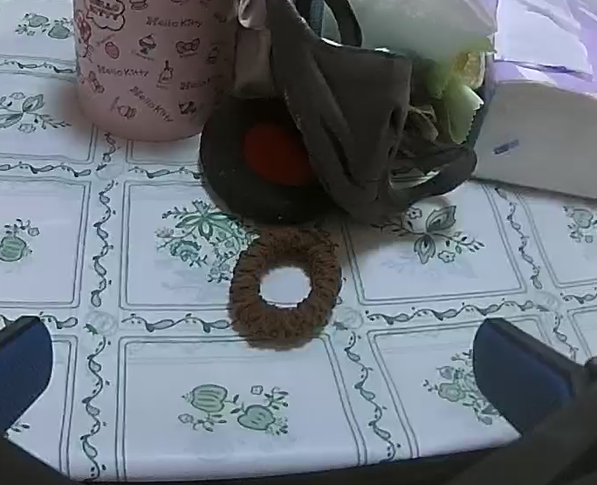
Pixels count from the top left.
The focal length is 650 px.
depth to the surface at (10, 255) - 0.261m
depth to the surface at (399, 282) - 0.288m
depth to the surface at (155, 454) - 0.218m
depth to the surface at (108, 8) - 0.272m
depth to the surface at (405, 170) - 0.288m
